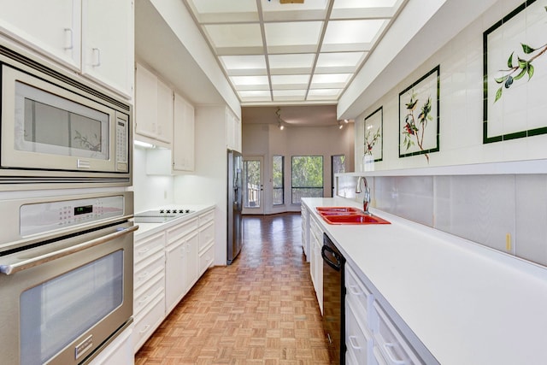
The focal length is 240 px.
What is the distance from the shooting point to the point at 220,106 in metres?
3.52

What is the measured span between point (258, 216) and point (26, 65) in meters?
7.41

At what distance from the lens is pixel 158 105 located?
243cm

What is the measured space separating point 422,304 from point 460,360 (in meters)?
0.24

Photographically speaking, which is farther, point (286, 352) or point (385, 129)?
point (385, 129)

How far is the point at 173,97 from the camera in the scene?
9.17 ft

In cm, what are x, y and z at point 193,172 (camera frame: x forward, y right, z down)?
(349, -114, -15)

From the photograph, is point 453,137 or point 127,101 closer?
point 127,101

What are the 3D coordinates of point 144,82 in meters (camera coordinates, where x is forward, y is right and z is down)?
(2.16, -1.15, -0.88)

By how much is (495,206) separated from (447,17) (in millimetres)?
1236

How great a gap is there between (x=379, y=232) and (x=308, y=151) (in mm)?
7111

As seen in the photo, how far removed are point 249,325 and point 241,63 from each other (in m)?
2.85

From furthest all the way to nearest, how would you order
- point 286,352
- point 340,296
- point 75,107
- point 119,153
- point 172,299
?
point 172,299, point 286,352, point 340,296, point 119,153, point 75,107

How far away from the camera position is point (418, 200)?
1.85 meters

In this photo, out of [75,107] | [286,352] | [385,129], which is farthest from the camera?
[385,129]

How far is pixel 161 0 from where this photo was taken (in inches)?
61.9

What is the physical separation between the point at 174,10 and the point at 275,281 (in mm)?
2843

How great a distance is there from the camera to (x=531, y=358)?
51cm

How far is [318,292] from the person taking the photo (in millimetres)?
2227

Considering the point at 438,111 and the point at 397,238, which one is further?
the point at 438,111

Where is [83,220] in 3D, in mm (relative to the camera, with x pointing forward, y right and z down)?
(911, -710, 144)

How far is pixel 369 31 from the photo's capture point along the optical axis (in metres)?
2.34

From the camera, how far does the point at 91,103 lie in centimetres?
94
